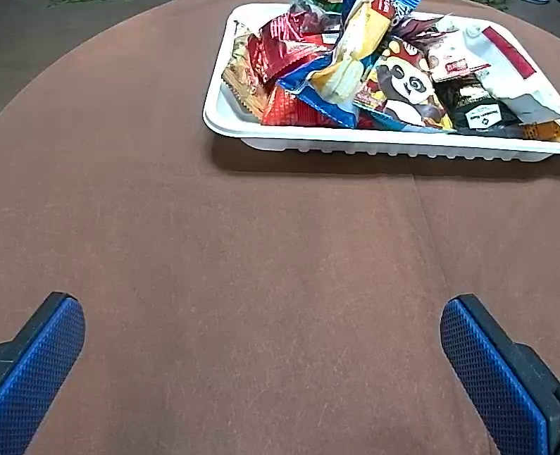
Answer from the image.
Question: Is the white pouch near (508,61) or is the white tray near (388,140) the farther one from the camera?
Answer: The white pouch

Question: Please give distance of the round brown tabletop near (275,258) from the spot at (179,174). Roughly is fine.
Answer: 9 cm

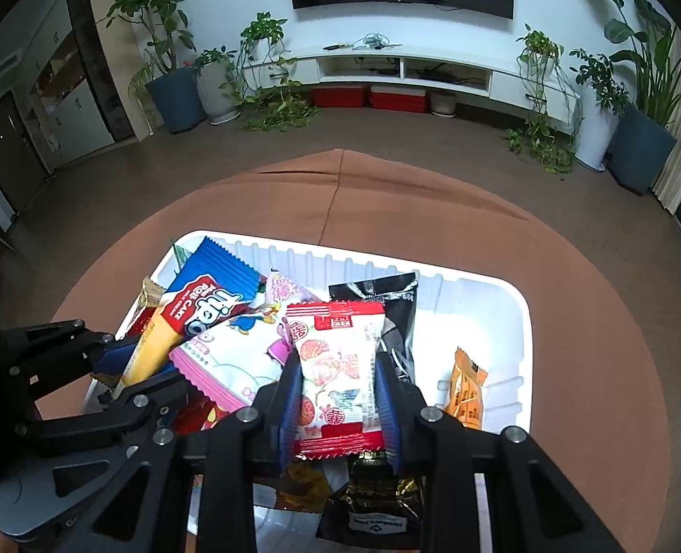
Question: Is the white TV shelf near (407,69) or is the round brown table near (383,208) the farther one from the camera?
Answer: The white TV shelf

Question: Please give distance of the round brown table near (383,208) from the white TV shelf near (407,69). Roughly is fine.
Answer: 166 cm

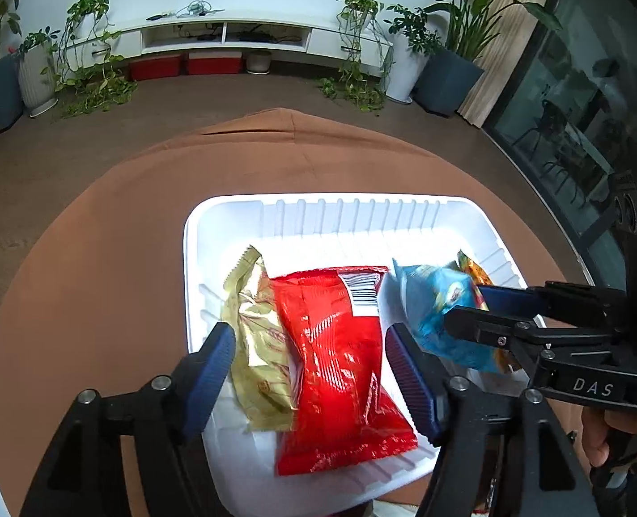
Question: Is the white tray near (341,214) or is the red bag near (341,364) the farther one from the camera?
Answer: The white tray

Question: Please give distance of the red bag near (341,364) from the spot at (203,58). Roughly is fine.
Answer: 211 cm

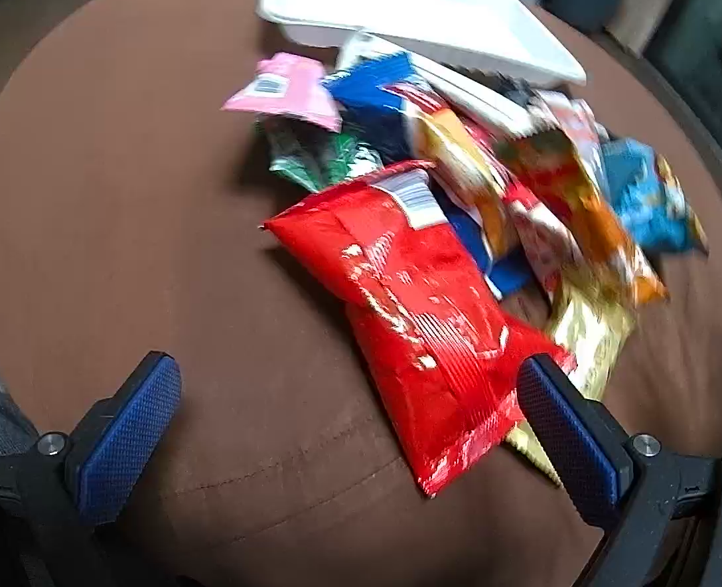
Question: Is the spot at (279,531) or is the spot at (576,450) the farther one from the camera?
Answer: The spot at (279,531)

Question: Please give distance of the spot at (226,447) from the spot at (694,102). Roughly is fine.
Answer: 362 cm

